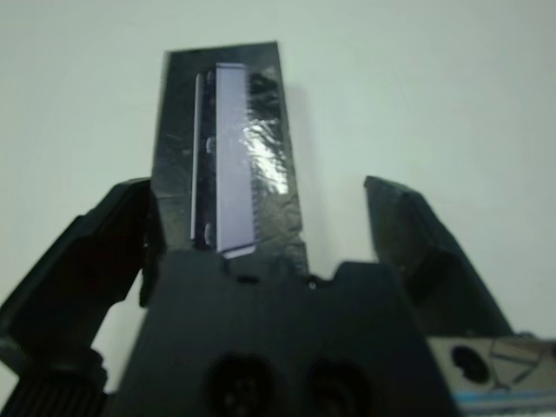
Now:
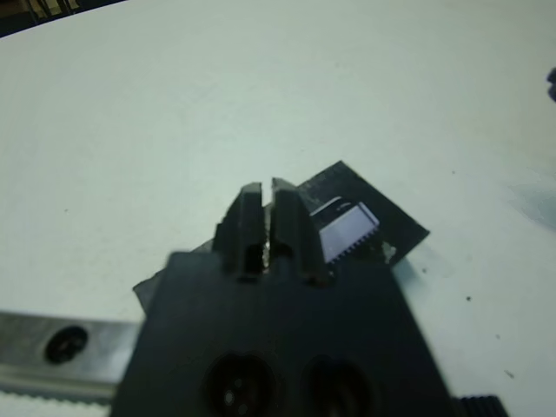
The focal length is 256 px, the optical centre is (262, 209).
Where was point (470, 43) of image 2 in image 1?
out of view
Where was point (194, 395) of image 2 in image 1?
on the gripper
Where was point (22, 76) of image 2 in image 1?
out of view
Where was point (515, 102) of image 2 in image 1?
out of view
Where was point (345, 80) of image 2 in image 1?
out of view
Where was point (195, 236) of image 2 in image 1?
out of view
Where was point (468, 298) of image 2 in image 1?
out of view
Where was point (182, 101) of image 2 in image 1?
out of view
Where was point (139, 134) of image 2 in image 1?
out of view
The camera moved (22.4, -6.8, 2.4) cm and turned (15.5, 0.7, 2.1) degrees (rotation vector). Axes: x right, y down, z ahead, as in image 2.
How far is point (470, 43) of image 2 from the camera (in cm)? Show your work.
Same point in image 1: out of view, so can't triangulate
Estimated depth ≈ 24.4 cm
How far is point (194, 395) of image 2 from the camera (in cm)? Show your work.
Same point in image 1: it moves with the camera, so can't triangulate
Estimated depth ≈ 3.6 cm
